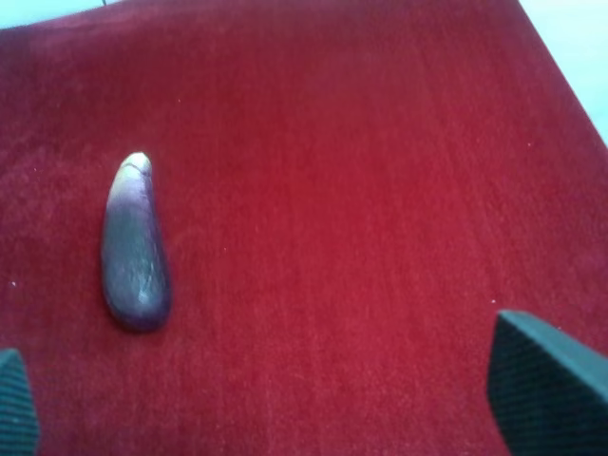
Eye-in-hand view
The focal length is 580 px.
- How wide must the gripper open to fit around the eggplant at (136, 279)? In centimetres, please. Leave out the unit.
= 3.8
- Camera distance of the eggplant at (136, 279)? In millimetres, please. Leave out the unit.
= 369
